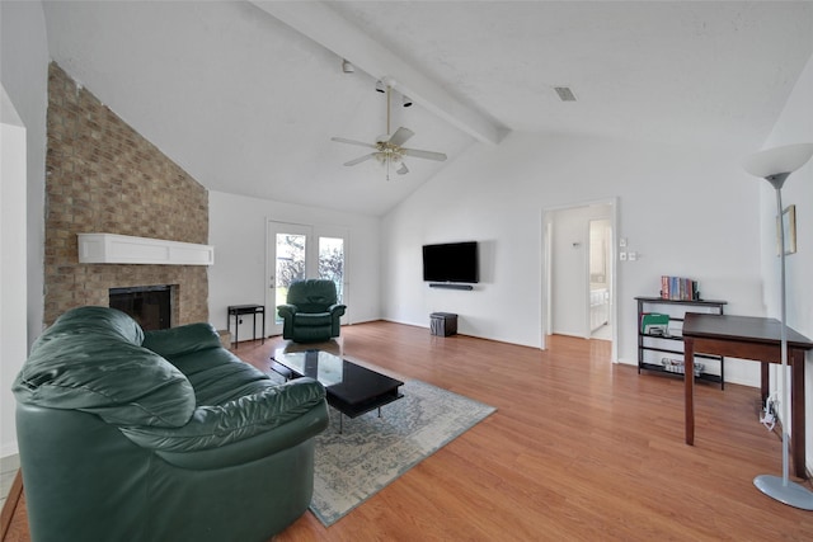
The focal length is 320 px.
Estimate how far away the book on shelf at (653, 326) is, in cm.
371.7
